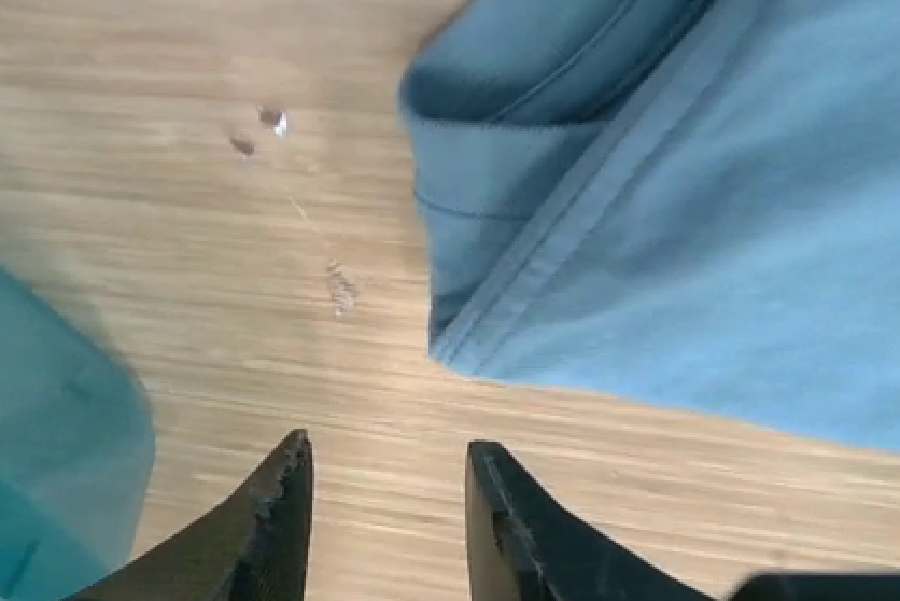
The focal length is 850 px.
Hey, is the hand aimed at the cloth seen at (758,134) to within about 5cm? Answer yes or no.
no

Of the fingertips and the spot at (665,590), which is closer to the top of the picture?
the fingertips

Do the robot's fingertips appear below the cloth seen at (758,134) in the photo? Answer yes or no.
yes

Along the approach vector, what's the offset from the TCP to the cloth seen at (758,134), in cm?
3.2cm

